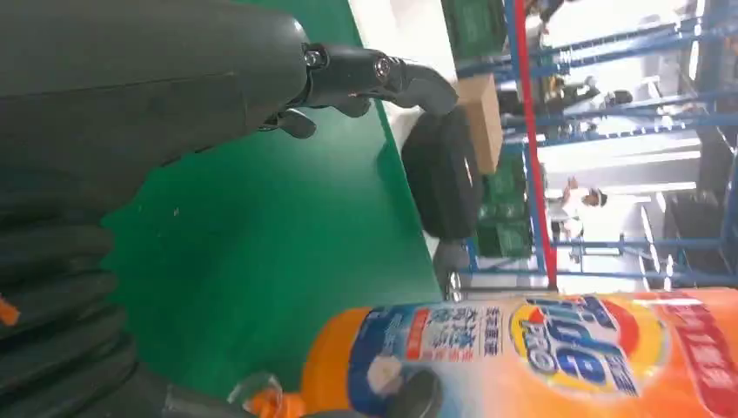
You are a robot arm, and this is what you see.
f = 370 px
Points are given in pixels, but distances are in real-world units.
The straight-line distance between the point at (168, 172) and the point at (128, 283) is 9.8cm.
In the depth comparison of the point at (400, 298) and the point at (122, 260), the closer one is the point at (122, 260).
Between the point at (122, 260) and the point at (400, 298), the distance is 48.8cm.
The camera sees the point at (128, 283) at a depth of 29.0cm.
